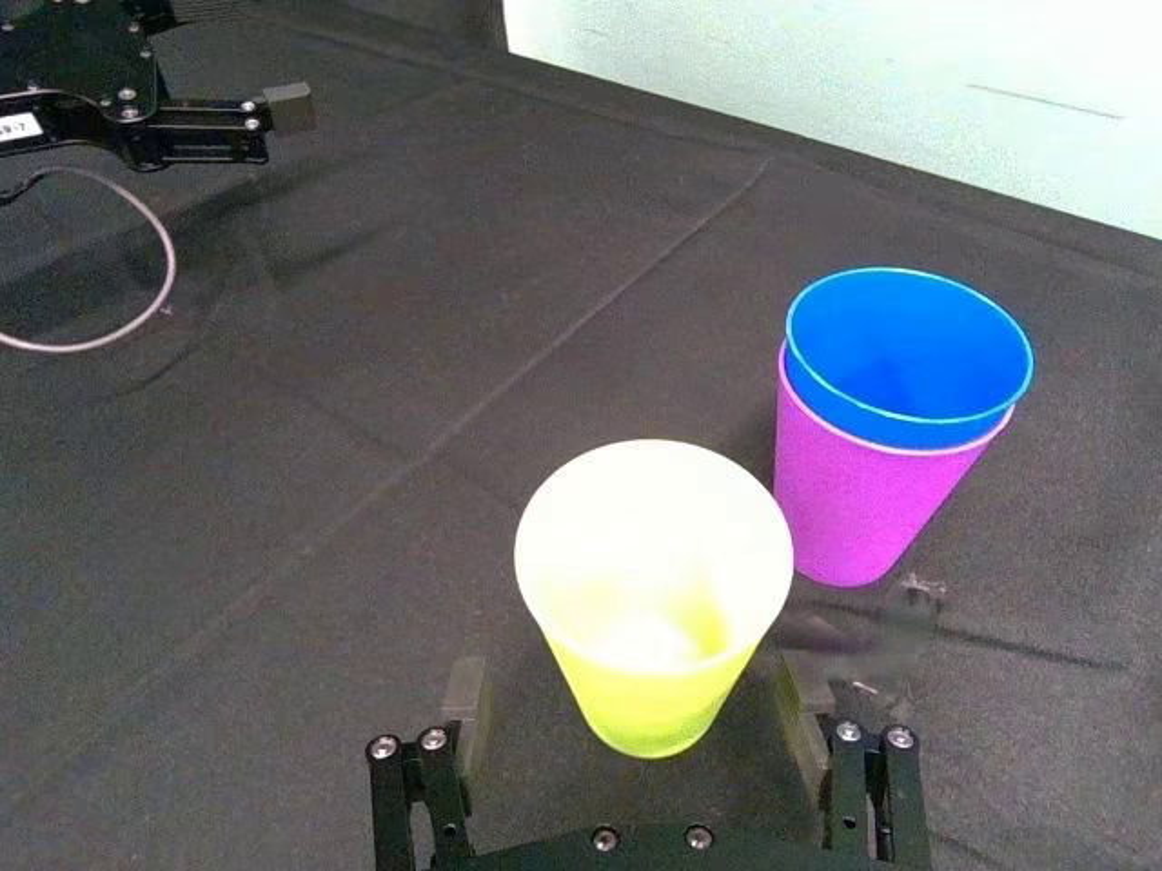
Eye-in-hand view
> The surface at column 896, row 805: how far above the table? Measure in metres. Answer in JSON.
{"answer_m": 0.089}
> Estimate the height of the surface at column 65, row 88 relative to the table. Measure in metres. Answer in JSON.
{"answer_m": 0.120}
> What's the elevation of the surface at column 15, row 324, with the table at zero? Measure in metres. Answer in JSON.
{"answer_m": 0.000}
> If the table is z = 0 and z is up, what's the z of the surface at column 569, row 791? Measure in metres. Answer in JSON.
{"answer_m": 0.000}
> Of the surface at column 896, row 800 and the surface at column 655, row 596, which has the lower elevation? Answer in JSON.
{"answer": "surface at column 655, row 596"}
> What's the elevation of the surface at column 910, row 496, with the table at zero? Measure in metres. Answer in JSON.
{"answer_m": 0.061}
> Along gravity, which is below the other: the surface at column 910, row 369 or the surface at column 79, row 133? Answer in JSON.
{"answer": "surface at column 910, row 369"}
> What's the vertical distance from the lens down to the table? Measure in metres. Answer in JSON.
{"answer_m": 0.222}
